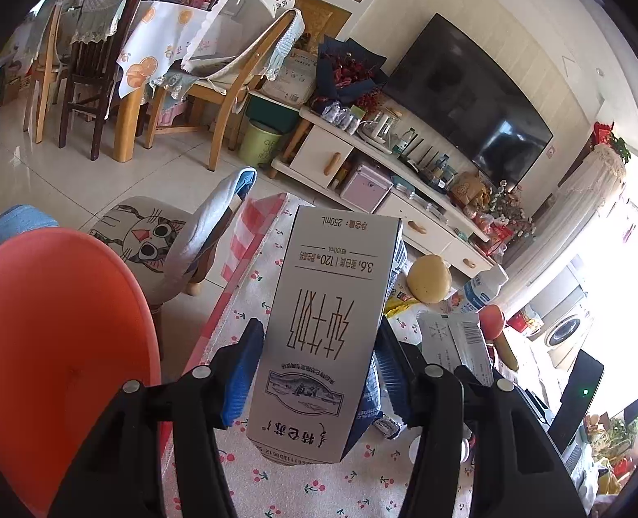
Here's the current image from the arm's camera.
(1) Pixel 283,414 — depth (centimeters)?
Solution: 9.4 centimeters
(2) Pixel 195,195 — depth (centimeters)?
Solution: 100.1 centimeters
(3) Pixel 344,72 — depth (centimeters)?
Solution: 102.8 centimeters
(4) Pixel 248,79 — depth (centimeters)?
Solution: 95.3 centimeters
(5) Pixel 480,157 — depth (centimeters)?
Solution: 137.1 centimeters
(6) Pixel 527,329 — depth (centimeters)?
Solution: 168.3 centimeters
